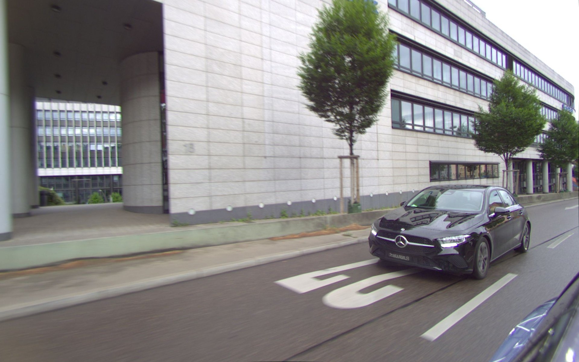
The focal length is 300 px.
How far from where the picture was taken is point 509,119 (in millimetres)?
18325

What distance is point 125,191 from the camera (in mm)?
15266

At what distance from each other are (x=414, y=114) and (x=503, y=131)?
7.32 metres

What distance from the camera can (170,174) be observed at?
1047cm

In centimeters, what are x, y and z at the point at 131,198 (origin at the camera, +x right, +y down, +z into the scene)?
(-763, 98, 1476)

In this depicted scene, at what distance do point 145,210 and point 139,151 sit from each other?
273cm

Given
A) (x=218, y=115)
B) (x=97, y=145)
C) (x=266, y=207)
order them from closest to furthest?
(x=218, y=115) → (x=266, y=207) → (x=97, y=145)

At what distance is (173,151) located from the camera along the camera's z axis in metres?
10.5

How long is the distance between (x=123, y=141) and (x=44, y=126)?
243 ft

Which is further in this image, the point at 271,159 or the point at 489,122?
the point at 489,122

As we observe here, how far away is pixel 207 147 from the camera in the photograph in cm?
1129

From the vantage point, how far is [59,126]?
2809 inches

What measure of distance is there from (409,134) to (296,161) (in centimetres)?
982

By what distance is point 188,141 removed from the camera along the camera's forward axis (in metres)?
10.9

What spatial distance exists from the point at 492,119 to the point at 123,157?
21977 mm

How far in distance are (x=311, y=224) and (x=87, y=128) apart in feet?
269

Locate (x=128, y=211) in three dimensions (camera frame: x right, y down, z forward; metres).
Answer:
(-7.73, 1.59, 14.73)

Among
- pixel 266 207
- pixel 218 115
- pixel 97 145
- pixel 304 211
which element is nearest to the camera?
pixel 218 115

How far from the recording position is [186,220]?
10.7m

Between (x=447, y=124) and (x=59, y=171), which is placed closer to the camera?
(x=447, y=124)

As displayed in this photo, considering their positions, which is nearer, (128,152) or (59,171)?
(128,152)

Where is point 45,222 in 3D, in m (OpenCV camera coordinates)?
(-9.16, 1.64, 11.43)

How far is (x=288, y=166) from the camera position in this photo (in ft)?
44.6
